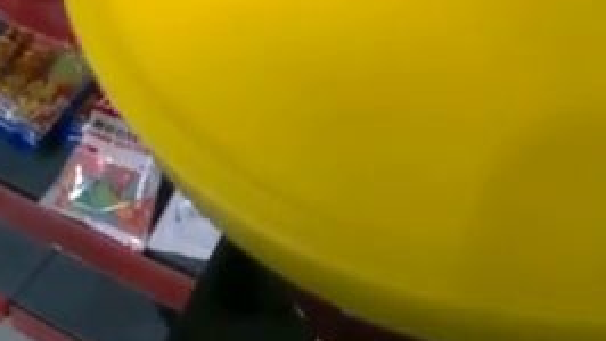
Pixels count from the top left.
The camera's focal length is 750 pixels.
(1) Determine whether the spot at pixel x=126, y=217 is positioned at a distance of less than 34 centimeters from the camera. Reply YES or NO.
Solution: NO
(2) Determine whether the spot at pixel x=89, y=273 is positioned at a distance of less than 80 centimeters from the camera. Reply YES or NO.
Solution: NO
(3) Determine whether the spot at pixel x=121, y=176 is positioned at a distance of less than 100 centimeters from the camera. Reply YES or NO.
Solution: YES
